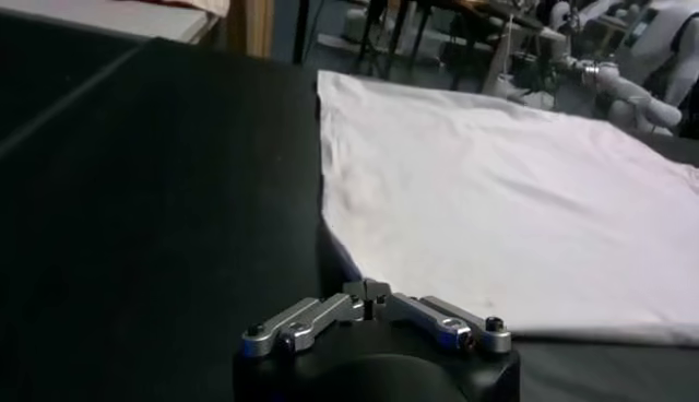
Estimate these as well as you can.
1. How much further away from here is the spot at 492,186 than the spot at 301,192 in millimeters?
71
2. Tell which is farther away: the spot at 255,169 or the spot at 273,275.
spot at 255,169
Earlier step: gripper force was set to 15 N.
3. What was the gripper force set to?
15 N
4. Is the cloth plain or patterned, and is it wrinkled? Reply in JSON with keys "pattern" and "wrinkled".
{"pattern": "plain", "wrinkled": true}
5. distance the spot at 492,186 and the spot at 301,192
Give it in millimeters.
216
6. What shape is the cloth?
Roughly four-sided and flat
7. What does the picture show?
A robot gripper is at the edge of a white cloth spread on a black table, with robotic equipment in the background.
